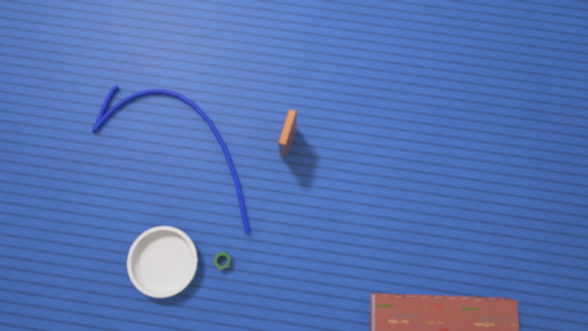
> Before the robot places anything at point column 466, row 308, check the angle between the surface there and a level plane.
Roughly 0°.
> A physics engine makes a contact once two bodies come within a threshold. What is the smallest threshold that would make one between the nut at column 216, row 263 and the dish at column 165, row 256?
Roughly 0.6 inches.
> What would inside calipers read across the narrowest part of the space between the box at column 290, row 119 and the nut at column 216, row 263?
Roughly 4.5 inches.
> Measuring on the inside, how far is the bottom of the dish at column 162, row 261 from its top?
Roughly 0.4 inches.
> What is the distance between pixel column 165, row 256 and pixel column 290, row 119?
Roughly 7.4 inches.
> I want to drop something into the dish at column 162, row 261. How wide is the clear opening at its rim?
Roughly 2.4 inches.
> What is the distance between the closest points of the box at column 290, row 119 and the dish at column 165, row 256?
Roughly 4.9 inches.
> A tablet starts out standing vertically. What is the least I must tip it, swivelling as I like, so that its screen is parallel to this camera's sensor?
Roughly 79°.
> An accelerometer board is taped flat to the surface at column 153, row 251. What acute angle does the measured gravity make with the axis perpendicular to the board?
Roughly 0°.
